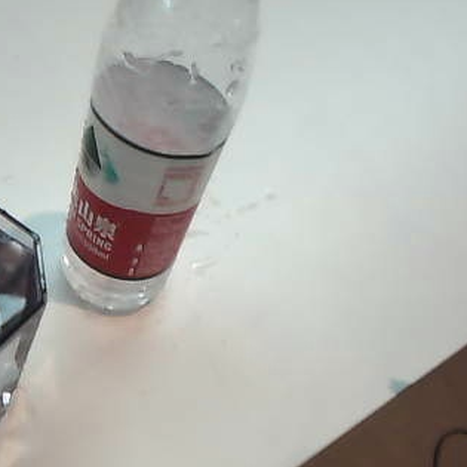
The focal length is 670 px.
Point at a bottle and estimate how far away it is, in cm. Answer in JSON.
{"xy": [174, 64], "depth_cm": 26.9}
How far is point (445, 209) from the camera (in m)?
0.509
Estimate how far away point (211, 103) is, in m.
0.282
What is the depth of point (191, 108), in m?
0.279
